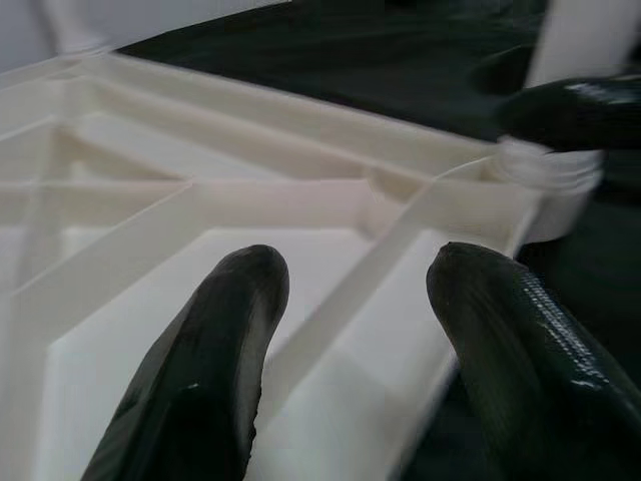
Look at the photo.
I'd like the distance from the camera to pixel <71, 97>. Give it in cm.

about 34.7 cm

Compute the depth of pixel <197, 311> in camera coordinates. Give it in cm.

about 6.8 cm

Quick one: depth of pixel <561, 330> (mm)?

about 62 mm

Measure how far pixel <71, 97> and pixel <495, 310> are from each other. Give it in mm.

about 395 mm

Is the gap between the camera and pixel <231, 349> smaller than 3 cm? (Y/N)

N

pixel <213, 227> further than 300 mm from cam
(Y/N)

N

